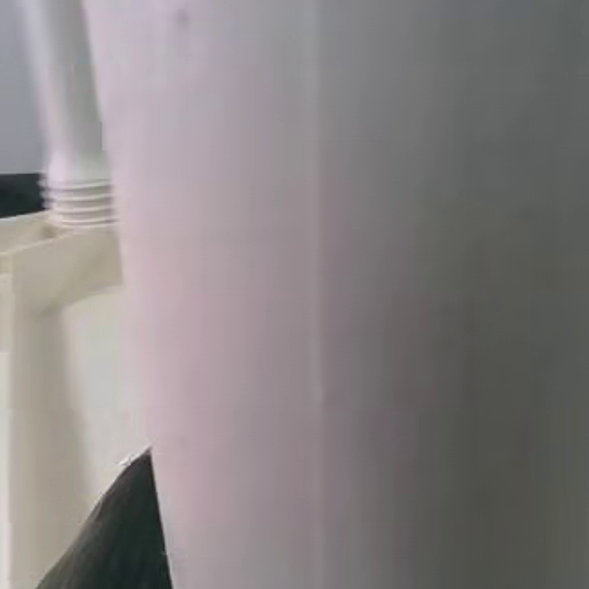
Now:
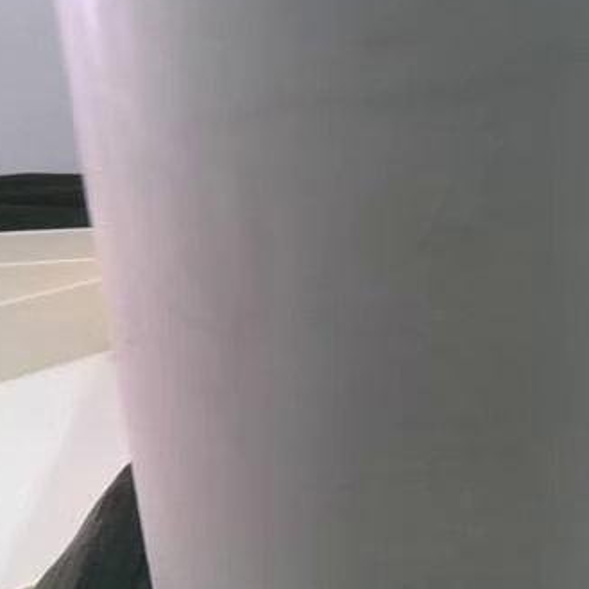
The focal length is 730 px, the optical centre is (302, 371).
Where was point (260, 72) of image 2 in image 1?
out of view
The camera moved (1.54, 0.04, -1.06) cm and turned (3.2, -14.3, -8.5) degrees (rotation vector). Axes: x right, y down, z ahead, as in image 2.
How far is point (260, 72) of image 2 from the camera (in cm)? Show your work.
Same point in image 1: out of view, so can't triangulate
Depth ≈ 4.5 cm
